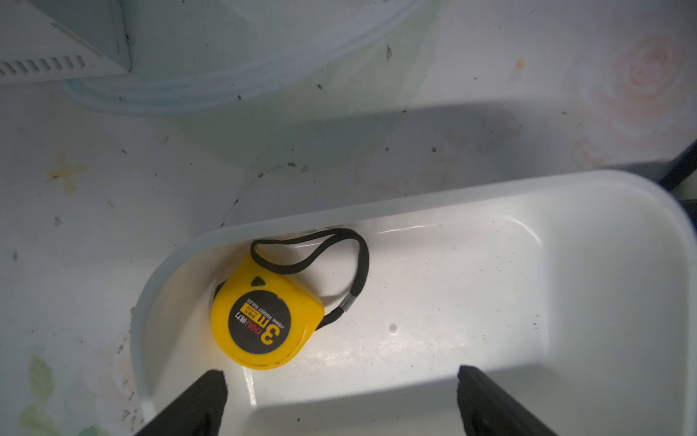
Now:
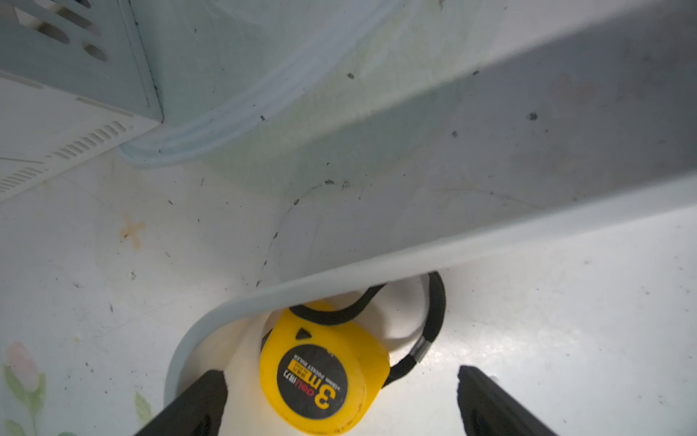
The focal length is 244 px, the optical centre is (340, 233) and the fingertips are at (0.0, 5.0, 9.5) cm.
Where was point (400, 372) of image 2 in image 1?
[331, 318]
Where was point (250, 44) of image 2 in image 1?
[237, 33]
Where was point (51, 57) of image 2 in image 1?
out of view
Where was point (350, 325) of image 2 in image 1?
[296, 280]
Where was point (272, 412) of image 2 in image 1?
[219, 350]
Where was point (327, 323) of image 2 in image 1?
[281, 272]
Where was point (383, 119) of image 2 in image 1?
[340, 125]
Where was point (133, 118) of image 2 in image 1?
[100, 58]
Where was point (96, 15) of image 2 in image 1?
out of view
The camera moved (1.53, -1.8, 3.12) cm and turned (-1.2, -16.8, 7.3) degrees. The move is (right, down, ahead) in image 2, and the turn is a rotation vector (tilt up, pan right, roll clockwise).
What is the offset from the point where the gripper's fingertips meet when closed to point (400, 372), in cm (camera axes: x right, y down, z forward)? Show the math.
In image 1: (331, 318)
Lens distortion: small
Without the rotation = (331, 318) rotated by (1.2, 16.8, -7.3) degrees = (415, 311)
Shift in y = 311 − 372 = -61 px
Pixels from centre = 311 − 233 = 78 px
Depth = (focal length × move down − pixels from centre × move ahead) / shift = (244 × (-1.8) − 78 × 3.12) / (-61) = (-439.2 − 243.36) / (-61) = -682.56 / (-61) = 11.2 cm
Right of the camera ≈ 2.8 cm
Down from the camera ≈ 6.0 cm
From the fingertips = (right, down, depth) − fingertips = (2.8, 6.0, 11.2) − (0.0, 5.0, 9.5) = (2.8, 1.0, 1.7) cm
Between the fingers? maybe
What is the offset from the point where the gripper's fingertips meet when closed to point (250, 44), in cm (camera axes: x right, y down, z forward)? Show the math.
In image 1: (237, 33)
Lens distortion: small
Without the rotation = (237, 33) rotated by (1.2, 16.8, -7.3) degrees = (290, 52)
Shift in x = 290 − 250 = 40 px
Pixels from centre = 290 − 340 = -50 px
Depth = (focal length × move right − pixels from centre × move ahead) / shift = (244 × 1.53 − (-50) × 3.12) / 40 = (373.32 − (-156)) / 40 = 529.32 / 40 = 13.2 cm
Right of the camera ≈ -4.9 cm
Down from the camera ≈ -9.6 cm
From the fingertips = (right, down, depth) − fingertips = (-4.9, -9.6, 13.2) − (0.0, 5.0, 9.5) = (-4.9, -14.6, 3.7) cm
Between the fingers? no
